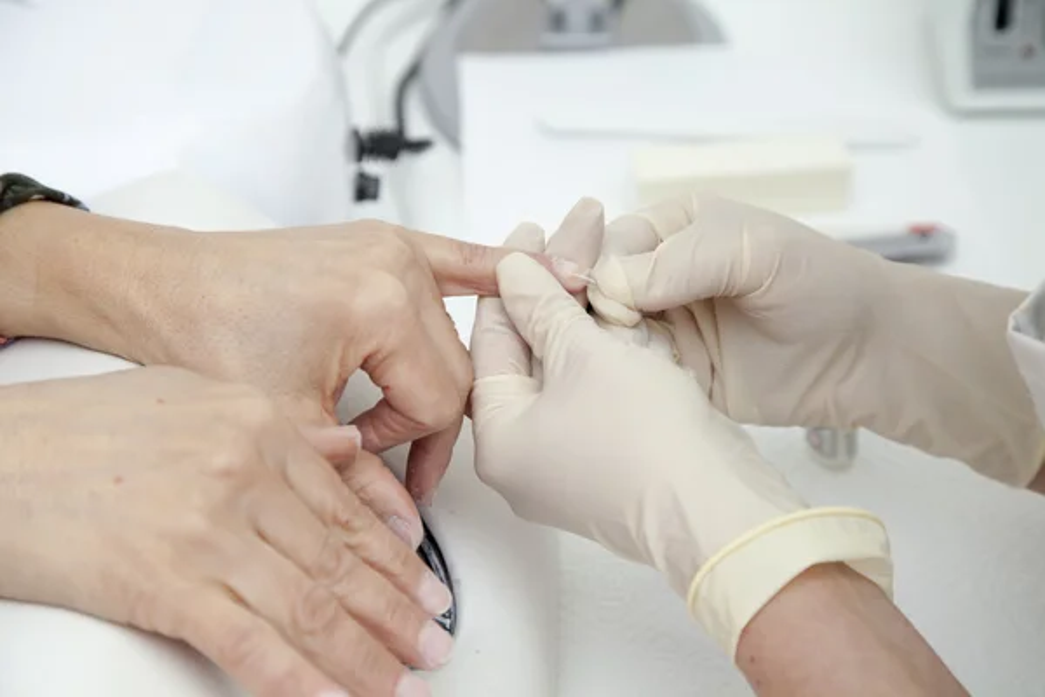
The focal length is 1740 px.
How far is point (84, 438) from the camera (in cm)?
63.4
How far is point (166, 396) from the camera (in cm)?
64.9
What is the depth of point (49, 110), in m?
0.837
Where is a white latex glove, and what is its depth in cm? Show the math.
Location: (640, 457)
Opposite edges: (476, 328), (887, 589)
Size in pixels = √((887 − 476)² + (589 − 328)²) = 487 px
True size ≈ 19.0 cm
Depth = focal length × true size / size in pixels = 1740 × 19.0 / 487 = 67.9 cm
